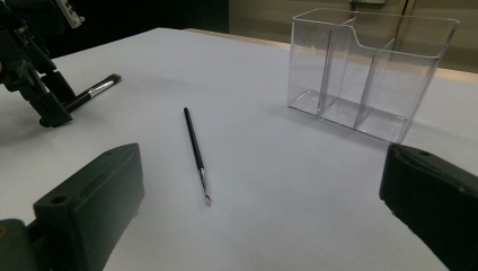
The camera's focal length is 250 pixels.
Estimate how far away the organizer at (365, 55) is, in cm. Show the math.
True span ≈ 12.4 cm
Edges: (290, 70), (429, 81)
Apparent span = √((429 − 290)² + (81 − 70)²) = 139 px
Depth = focal length × true span ÷ apparent span = 250 × 12.4 ÷ 139 = 22.3 cm
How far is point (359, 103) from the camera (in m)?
0.234
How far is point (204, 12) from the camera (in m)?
1.209
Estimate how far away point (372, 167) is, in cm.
21.0
